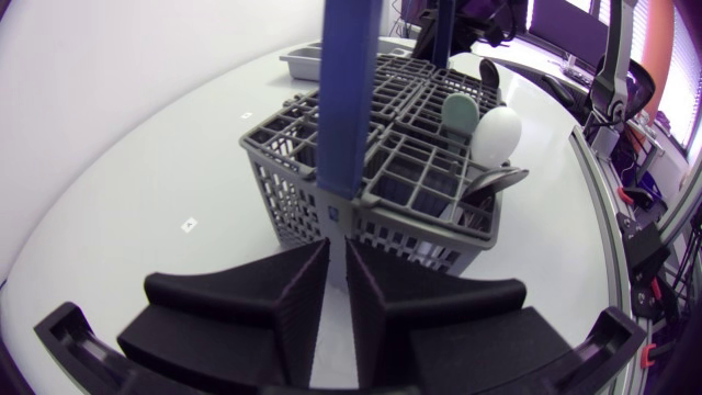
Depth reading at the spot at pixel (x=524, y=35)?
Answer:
108.5 cm
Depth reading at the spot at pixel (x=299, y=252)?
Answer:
8.1 cm
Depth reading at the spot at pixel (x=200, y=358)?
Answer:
2.9 cm
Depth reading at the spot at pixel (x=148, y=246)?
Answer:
21.1 cm
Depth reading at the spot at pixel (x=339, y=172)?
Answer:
11.2 cm
